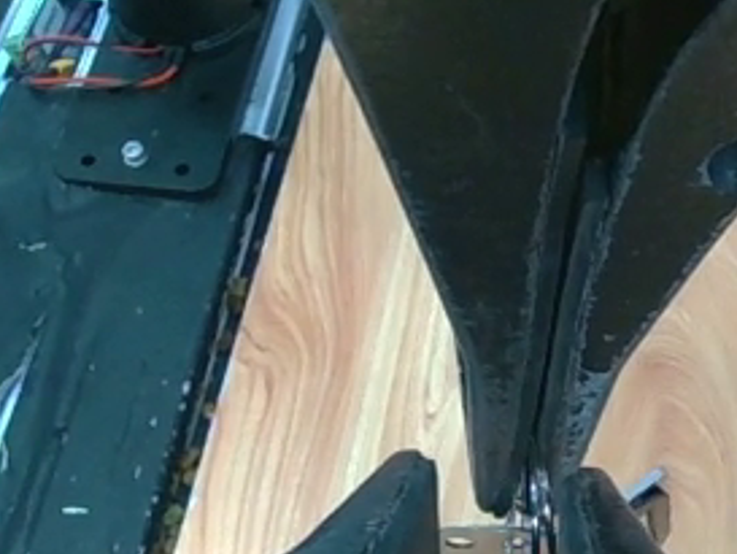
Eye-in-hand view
Q1. I'm trying to figure out how much farther back point 681,487 is than point 400,60. Any idea? A rough figure will do.
A1. Along the optical axis, point 681,487 is offset behind point 400,60 by 319 mm.

Q2. Out of point 130,490 and point 641,258, which one is the farther away?
A2. Comparing how far point 130,490 and point 641,258 are from the camera, the farther is point 130,490.

Q3. Roughly how far is point 130,490 from point 708,374 in the actual scene? A rough figure will do.
A3. Point 130,490 and point 708,374 are 219 mm apart.

Q4. How far off is point 139,285 from point 117,482? A rough figure will do.
A4. The actual distance between point 117,482 and point 139,285 is close to 83 mm.

Q5. If I'm looking through this camera, how far away is point 117,482? A rough figure will do.
A5. The camera depth at point 117,482 is 435 mm.

